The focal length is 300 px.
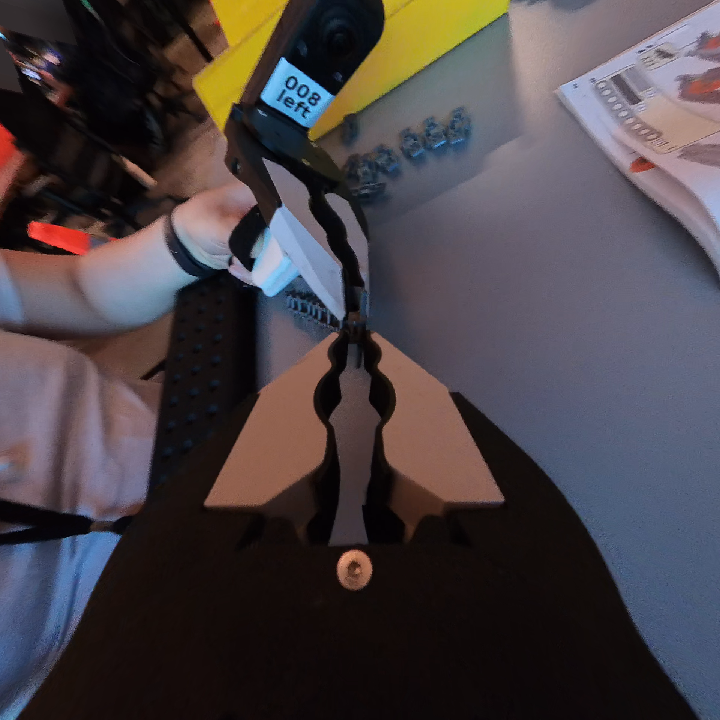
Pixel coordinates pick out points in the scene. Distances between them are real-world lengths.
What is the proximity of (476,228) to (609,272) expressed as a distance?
0.08 meters

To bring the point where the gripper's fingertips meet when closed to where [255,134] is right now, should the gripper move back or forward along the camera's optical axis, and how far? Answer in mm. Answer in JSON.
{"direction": "forward", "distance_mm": 22}

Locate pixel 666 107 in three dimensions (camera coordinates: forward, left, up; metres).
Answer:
(0.172, -0.174, 0.144)

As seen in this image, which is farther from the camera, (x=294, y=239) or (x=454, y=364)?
(x=454, y=364)

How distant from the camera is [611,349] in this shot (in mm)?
147

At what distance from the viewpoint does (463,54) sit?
27.5 centimetres

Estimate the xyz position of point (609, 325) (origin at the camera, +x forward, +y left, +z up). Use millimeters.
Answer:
(151, -125, 17)

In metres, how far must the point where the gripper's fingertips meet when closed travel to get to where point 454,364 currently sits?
0.07

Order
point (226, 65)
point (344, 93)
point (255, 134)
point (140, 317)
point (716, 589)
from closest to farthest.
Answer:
point (716, 589) → point (255, 134) → point (226, 65) → point (344, 93) → point (140, 317)

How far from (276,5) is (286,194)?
413mm

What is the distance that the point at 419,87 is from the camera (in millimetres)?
289

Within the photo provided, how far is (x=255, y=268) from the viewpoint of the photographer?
194 millimetres

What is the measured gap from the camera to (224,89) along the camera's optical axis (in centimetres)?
27.7

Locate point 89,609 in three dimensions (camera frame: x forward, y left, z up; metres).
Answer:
(0.049, 0.044, -0.041)

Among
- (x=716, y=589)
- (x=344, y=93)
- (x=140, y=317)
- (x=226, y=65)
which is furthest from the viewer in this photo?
(x=140, y=317)

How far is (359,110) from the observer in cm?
31.5

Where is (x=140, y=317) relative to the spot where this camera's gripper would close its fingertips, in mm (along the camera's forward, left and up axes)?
(197, 253, 37)

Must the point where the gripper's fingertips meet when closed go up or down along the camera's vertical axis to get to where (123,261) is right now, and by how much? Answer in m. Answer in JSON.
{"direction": "up", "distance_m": 0.085}

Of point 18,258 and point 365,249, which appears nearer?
point 365,249

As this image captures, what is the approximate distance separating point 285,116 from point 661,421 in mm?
277

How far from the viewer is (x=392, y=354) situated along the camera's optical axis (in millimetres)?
115

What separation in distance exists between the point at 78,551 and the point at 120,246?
0.27 m

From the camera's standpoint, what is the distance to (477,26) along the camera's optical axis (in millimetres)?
271

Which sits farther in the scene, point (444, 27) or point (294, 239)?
point (444, 27)

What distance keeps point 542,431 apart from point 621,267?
3.76 inches

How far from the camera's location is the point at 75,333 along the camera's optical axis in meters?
0.34

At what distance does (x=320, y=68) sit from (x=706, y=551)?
29.7 centimetres
